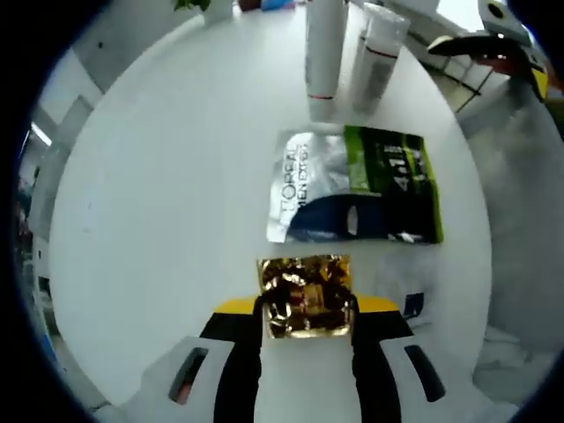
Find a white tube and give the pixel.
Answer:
[323,48]

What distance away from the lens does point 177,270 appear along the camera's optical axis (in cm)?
13.7

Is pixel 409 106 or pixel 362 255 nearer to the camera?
pixel 362 255

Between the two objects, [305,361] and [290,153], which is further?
[290,153]

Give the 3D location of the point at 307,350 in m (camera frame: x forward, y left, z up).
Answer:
(0.120, -0.006, -0.105)

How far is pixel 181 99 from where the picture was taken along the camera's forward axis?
19.8 centimetres

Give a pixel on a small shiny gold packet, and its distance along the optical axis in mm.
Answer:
[305,295], 117 mm

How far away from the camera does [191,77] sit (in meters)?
0.21

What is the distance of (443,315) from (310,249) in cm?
14.7

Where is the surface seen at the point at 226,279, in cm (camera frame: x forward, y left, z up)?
(13.5, 5.9, -5.0)

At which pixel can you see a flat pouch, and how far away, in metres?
(357, 183), 0.149 metres

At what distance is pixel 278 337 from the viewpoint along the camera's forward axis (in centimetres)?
11.7

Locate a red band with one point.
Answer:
[373,51]

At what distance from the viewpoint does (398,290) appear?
0.425 ft

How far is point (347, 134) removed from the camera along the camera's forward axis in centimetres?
16.4

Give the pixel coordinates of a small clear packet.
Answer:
(412, 304)

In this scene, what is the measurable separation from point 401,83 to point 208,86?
287 millimetres

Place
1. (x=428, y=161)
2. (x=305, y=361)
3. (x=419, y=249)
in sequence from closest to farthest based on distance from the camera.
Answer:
1. (x=305, y=361)
2. (x=419, y=249)
3. (x=428, y=161)

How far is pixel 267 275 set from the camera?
0.12 metres

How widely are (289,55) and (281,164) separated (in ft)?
0.72

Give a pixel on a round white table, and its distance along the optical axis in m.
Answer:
[159,176], 0.163 m

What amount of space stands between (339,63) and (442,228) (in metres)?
0.17

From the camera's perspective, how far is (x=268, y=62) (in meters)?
0.21
